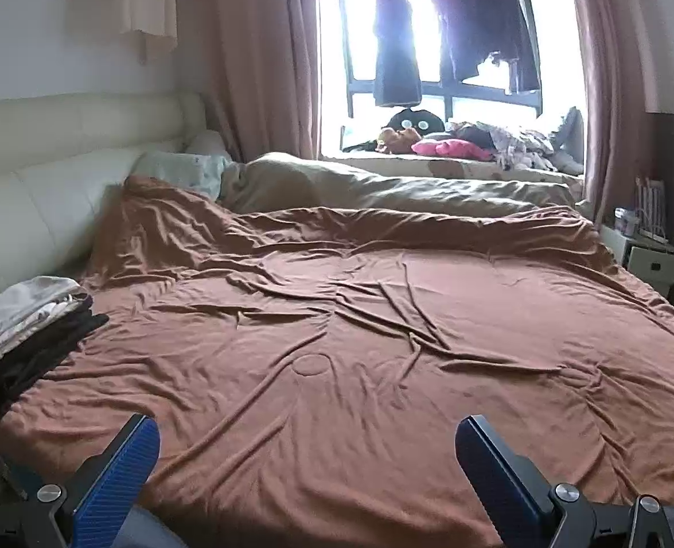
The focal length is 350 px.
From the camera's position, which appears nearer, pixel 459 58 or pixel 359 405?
pixel 359 405

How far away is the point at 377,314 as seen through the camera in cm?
63.1

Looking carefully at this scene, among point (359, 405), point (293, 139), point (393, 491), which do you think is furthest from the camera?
point (293, 139)

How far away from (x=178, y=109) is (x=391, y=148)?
122.3 centimetres

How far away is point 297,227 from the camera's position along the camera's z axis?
1.136 m

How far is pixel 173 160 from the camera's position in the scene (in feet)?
4.300

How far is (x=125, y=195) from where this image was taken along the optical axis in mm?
1101

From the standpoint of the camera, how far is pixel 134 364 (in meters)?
0.471

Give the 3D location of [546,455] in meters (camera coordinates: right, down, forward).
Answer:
(0.228, 0.181, 0.304)

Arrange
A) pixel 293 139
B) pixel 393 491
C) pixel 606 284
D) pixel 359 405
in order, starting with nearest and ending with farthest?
pixel 393 491
pixel 359 405
pixel 606 284
pixel 293 139

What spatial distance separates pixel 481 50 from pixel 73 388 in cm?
241.1

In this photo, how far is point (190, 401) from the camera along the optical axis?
401 millimetres

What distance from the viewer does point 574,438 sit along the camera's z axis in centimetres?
31.7

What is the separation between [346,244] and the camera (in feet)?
3.486

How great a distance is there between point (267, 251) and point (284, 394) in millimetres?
647

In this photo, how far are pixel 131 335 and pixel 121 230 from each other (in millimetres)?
558

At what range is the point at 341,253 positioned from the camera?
99.5 centimetres

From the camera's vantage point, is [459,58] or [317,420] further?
[459,58]

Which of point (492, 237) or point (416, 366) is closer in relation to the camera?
point (416, 366)

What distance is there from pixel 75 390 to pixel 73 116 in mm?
1131

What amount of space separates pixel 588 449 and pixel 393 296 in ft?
1.540

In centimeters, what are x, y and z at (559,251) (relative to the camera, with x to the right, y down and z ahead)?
(64.9, -8.5, 91.9)

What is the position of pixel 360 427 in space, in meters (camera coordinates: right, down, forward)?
(0.027, 0.160, 0.360)
